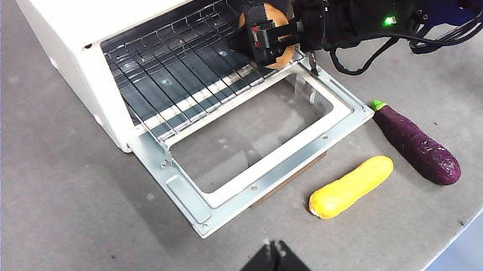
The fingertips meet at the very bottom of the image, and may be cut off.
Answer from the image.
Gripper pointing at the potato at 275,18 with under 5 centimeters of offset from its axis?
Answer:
No
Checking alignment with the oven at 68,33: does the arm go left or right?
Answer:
left
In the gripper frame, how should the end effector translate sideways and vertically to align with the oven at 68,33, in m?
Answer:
left 0.185 and up 0.071
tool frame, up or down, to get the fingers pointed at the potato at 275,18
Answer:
up
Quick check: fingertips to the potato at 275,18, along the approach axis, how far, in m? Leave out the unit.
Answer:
0.418
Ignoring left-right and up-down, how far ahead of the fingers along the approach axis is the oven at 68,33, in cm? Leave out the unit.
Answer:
25.9
